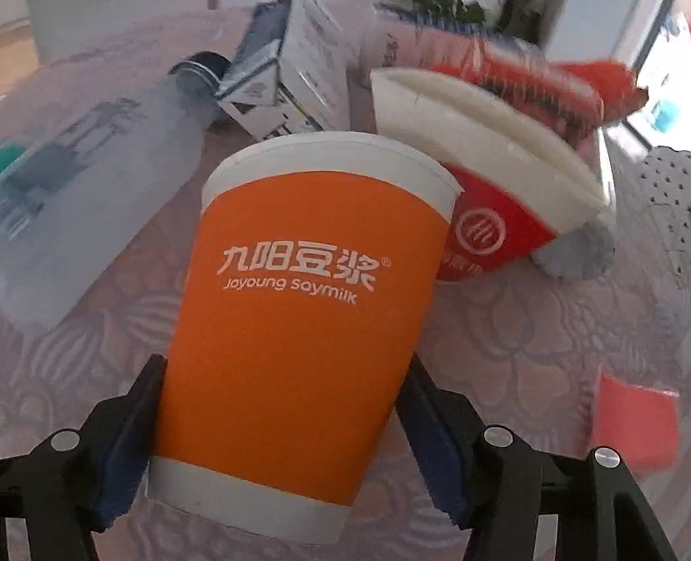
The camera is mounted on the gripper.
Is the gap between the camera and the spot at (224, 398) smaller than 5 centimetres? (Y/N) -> N
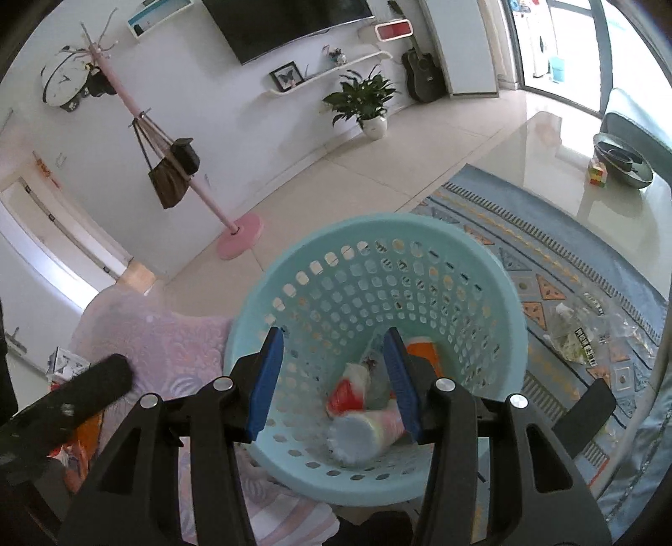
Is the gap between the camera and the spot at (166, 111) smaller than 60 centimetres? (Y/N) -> N
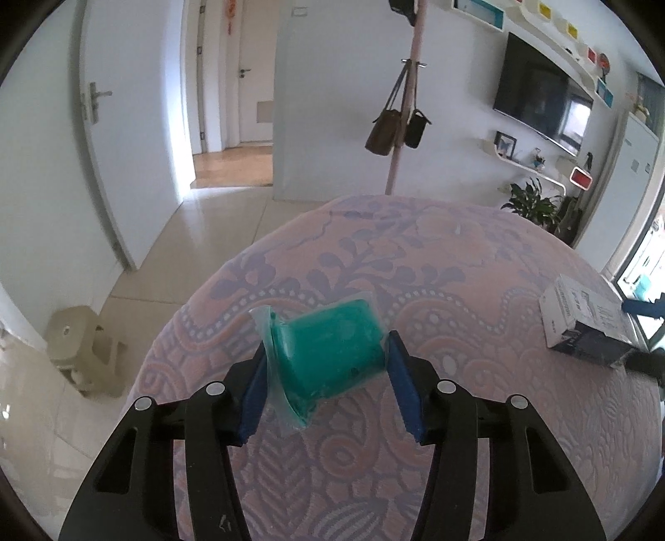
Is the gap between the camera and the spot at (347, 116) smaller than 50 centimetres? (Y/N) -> N
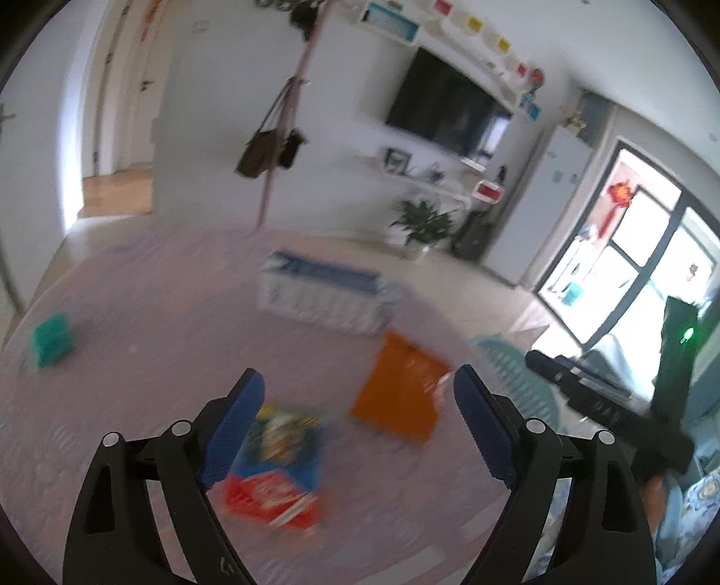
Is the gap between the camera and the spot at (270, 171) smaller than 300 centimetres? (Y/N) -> Y
